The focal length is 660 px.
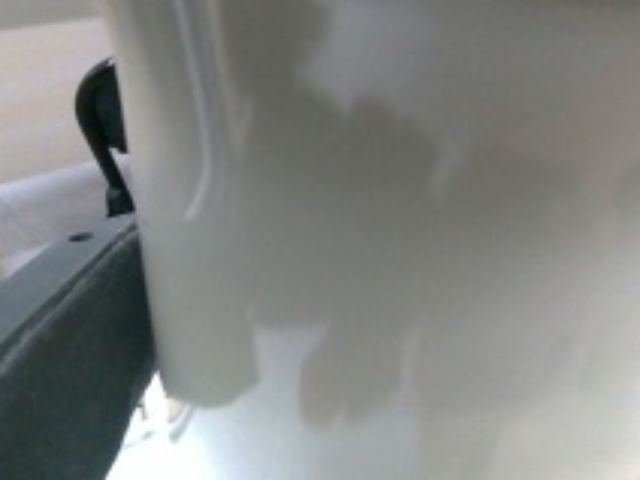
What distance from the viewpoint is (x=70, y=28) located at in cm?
141.6

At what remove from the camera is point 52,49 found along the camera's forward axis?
4.640 feet

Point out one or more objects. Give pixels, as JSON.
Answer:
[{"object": "tumbler", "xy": [499, 212]}]

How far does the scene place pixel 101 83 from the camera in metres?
0.78

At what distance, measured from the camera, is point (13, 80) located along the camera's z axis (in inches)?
54.85

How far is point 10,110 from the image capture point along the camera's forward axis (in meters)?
1.42

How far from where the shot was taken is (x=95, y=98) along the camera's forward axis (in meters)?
0.80

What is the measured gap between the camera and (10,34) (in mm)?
1347

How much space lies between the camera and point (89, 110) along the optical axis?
80.8 cm
